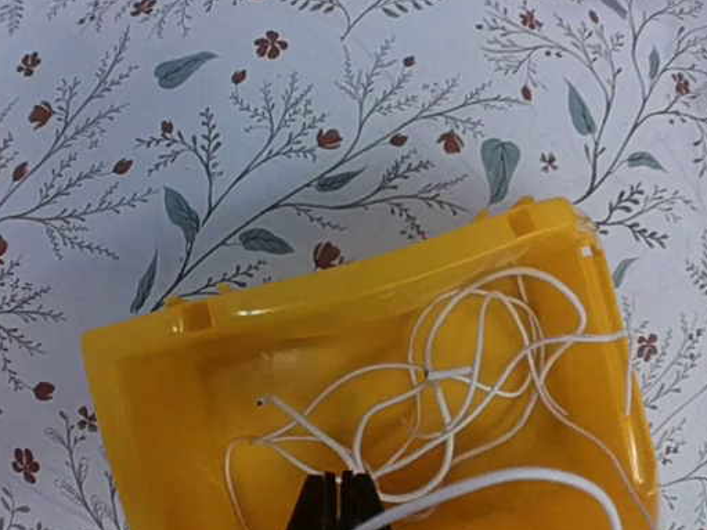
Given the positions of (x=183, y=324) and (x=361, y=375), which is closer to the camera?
(x=183, y=324)

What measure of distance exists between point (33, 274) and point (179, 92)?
112 mm

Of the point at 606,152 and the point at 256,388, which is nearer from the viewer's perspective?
the point at 256,388

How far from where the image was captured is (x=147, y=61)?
0.209 m

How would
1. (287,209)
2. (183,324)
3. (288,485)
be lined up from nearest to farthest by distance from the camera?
(183,324)
(288,485)
(287,209)

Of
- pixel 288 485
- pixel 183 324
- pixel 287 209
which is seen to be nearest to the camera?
pixel 183 324

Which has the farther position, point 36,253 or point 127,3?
point 127,3

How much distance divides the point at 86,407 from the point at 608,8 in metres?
0.357

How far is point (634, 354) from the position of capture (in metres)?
0.196

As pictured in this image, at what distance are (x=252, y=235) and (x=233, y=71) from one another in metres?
0.084

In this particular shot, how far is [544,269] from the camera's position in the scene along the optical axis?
17.1cm

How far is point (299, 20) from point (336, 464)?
209 mm

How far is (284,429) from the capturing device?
7.06 inches

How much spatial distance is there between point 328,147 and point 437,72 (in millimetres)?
68

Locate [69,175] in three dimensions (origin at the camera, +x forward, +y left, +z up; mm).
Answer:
(196, 136, 43)

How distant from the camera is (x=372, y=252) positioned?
0.198 meters

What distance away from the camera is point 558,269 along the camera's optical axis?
16.5 cm

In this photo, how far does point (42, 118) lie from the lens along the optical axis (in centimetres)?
20.1

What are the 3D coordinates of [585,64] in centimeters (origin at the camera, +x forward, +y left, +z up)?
(22.3, -12.9, 10.9)

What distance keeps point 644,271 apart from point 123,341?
0.224m

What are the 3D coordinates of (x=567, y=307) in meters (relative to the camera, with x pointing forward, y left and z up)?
(0.165, -0.081, -0.016)

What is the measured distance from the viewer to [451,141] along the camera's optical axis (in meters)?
0.209

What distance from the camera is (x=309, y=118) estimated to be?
0.207 metres
